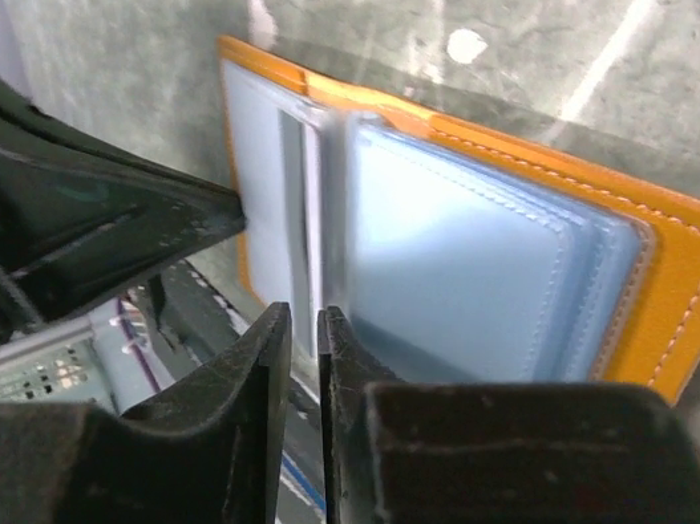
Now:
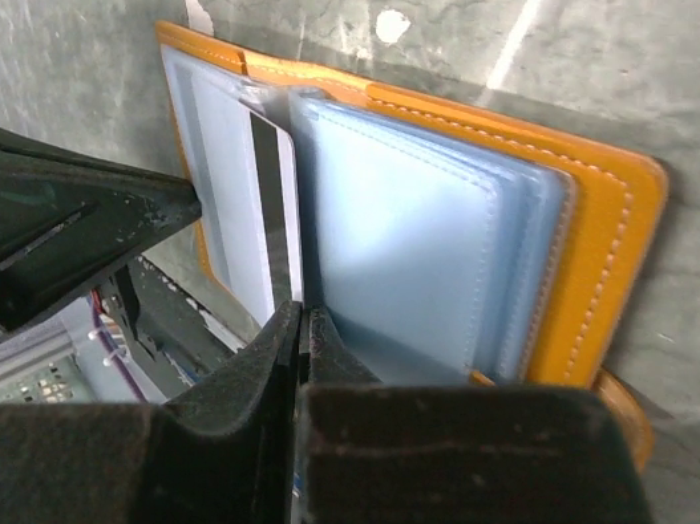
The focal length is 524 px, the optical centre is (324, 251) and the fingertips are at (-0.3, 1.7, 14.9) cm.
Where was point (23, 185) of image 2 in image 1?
[78, 181]
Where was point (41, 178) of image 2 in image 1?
[96, 177]
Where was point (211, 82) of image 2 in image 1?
[270, 99]
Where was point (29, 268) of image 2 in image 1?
[73, 262]
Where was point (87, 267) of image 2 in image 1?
[128, 267]
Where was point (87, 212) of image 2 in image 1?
[135, 215]
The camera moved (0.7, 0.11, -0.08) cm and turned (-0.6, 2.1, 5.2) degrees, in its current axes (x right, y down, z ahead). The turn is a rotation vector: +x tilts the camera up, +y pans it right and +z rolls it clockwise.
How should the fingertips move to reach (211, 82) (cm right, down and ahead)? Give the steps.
Match in image 1: (270, 99)
Lens distortion: small
Without the rotation = (270, 99) rotated by (0.6, -2.1, -5.2) degrees = (236, 99)
Parallax in x = 236 - 211 = 25 px
Pixels from centre = 236 - 324 = -88 px
Depth = (focal length · move right - pixels from centre · move ahead) / parallax = (524 · 0.7 - (-88) · (-0.08)) / 25 = (366.8 - 7.04) / 25 = 359.76 / 25 = 14.4 cm
Right of the camera = (x - centre x) · depth / focal length = (211 - 324) · 14.4 / 524 = -3.1 cm
Down from the camera = (y - centre y) · depth / focal length = (82 - 251) · 14.4 / 524 = -4.6 cm
From the fingertips = (right, down, depth) - fingertips = (-3.1, -4.6, 14.4) - (-0.3, 1.7, 14.9) = (-2.8, -6.3, -0.5) cm
Would the fingertips close on that exact spot? no
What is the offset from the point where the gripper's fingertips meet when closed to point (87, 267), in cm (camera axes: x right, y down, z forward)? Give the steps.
Match in image 1: (128, 267)
Lens distortion: too large to triangulate
Estimated depth ≈ 18.9 cm
Right of the camera = (x - centre x) · depth / focal length = (87 - 324) · 18.9 / 524 = -8.5 cm
Down from the camera = (y - centre y) · depth / focal length = (267 - 251) · 18.9 / 524 = 0.6 cm
From the fingertips = (right, down, depth) - fingertips = (-8.5, 0.6, 18.9) - (-0.3, 1.7, 14.9) = (-8.2, -1.1, 4.0) cm
Would the fingertips close on that exact spot? no
